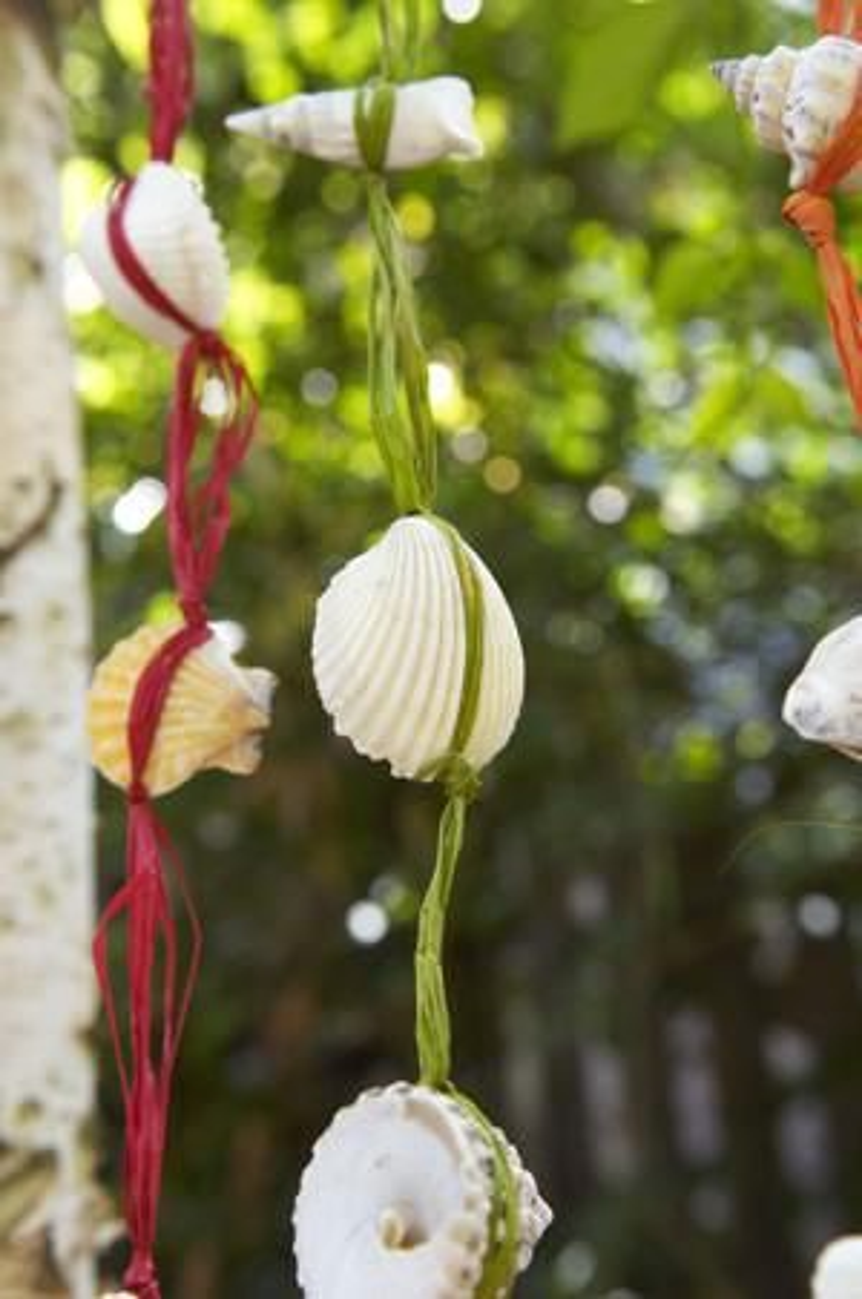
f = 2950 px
Can you tell how far the point at x=136, y=679 is from the camera in cm? Use a full sentence.

From the lens, the point at x=136, y=679 is about 55.6 cm away.

The point at x=395, y=110 — depth in cm? Use a full sentence.

In this image, the depth of the point at x=395, y=110 is roughly 53.8 cm.

What is the range offset of the point at x=10, y=1067 behind the point at x=412, y=691 in cm? Use a full sentence.

How much farther the point at x=10, y=1067 is than the point at x=412, y=691 from the camera: 24.3 cm.

Checking: how far is the small brown shell at x=188, y=717 from my camera right now in cm? Use a full sentence.

Seen from the camera, the small brown shell at x=188, y=717 lies at a depth of 55.3 cm.

If I'm looking through this camera, how far away is the seashell at x=415, y=653 in cm? Tell me briefly.

The depth of the seashell at x=415, y=653 is 49.9 cm.

